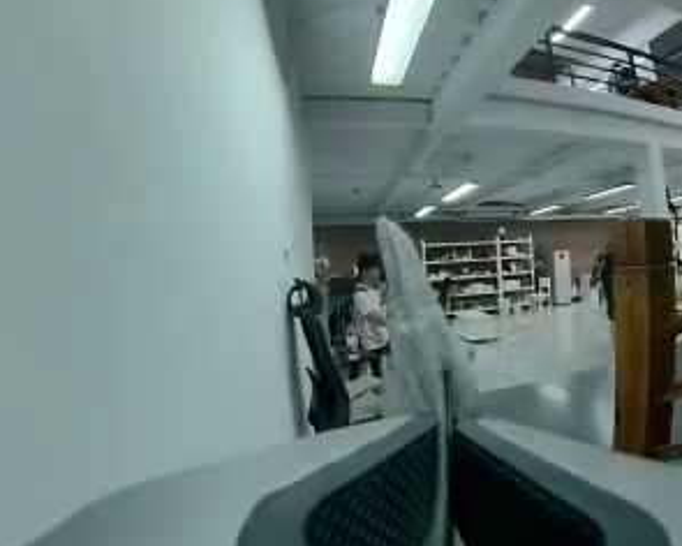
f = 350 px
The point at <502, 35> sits 5ft from the camera.
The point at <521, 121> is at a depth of 9ft.
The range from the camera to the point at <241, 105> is 3ft.
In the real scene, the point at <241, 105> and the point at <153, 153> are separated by 2ft, point to point.
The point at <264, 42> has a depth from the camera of 4ft.
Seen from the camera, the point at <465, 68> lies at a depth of 6ft.
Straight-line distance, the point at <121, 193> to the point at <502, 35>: 6ft.
